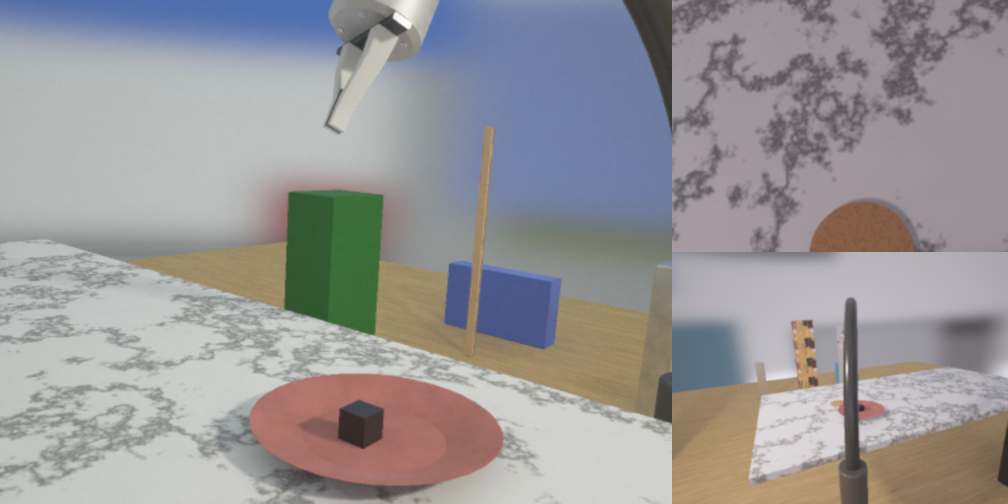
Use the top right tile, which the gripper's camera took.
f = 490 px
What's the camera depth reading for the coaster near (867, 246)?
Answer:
43.9 centimetres
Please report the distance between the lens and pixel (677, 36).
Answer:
57.7 centimetres
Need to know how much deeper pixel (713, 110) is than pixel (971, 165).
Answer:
8.6 centimetres
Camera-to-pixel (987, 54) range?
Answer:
48.2 centimetres
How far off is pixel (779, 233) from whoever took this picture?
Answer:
46.7 centimetres
